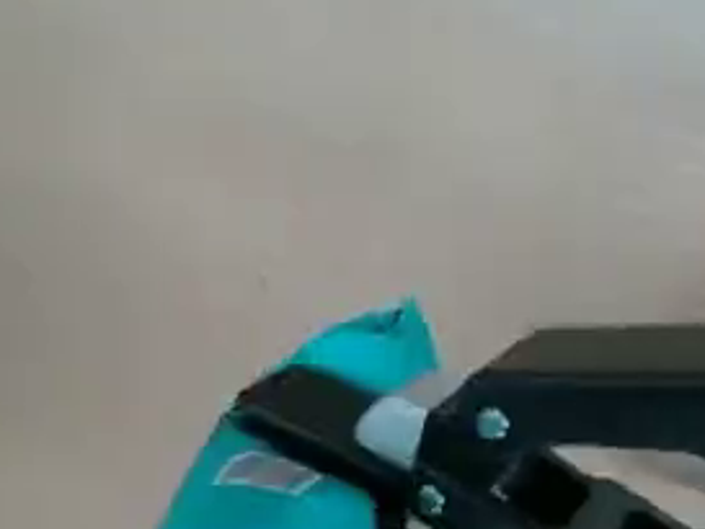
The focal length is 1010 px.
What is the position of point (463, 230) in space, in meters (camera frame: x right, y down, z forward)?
(0.070, -0.020, 0.653)

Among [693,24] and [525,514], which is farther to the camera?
[693,24]

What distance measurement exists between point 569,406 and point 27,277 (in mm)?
470

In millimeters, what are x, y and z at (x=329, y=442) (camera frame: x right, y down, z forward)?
(-4, 30, 165)

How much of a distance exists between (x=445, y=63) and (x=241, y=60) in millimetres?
121

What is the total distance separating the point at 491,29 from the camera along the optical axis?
1.980ft

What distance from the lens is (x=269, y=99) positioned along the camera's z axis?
575 millimetres

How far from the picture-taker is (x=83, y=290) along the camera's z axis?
585 mm

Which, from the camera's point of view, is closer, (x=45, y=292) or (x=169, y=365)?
(x=45, y=292)

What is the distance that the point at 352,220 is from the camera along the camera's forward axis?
624 mm

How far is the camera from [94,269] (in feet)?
1.909

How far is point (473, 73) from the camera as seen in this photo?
0.610m

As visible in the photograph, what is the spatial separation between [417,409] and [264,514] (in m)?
0.034

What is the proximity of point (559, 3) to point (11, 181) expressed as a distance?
1.081 ft

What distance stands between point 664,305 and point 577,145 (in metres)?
0.155

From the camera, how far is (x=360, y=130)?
602 mm

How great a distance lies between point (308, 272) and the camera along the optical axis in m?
0.629

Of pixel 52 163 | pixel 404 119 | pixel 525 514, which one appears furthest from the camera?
pixel 404 119

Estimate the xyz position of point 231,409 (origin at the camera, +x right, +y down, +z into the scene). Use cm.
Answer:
(-2.3, 2.7, 18.4)

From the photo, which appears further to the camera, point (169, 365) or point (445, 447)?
point (169, 365)

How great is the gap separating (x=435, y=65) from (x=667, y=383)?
1.536ft

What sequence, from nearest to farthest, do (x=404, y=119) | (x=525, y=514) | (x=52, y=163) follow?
(x=525, y=514), (x=52, y=163), (x=404, y=119)

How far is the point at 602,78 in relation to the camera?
0.640 meters
